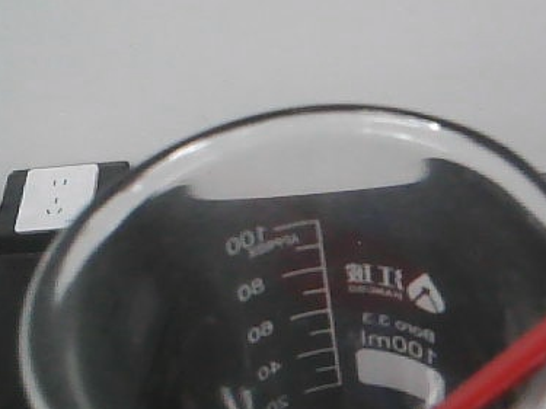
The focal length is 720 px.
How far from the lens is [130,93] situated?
2.854 ft

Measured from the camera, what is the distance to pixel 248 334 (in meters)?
0.13

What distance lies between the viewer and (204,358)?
12.8 centimetres

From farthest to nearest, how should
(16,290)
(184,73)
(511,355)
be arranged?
1. (184,73)
2. (16,290)
3. (511,355)

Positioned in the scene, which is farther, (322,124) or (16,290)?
(16,290)

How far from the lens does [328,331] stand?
13.5cm

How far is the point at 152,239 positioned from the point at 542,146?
2.711 feet

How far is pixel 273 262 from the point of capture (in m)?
0.13

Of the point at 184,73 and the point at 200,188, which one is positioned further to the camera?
the point at 184,73

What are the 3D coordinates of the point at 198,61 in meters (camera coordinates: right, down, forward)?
(-0.086, -0.167, 0.843)

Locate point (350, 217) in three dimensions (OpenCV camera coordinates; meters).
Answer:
(0.013, 0.002, 0.125)

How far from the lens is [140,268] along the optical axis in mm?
116

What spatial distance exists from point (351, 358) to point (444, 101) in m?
0.74

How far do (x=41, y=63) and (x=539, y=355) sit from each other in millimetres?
847

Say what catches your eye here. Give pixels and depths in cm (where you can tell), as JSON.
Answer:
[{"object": "wall socket", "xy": [53, 201], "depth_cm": 89.1}, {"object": "beaker", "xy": [310, 316]}]

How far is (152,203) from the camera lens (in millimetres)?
117

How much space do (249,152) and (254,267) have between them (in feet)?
0.07

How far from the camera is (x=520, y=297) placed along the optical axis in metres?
0.11
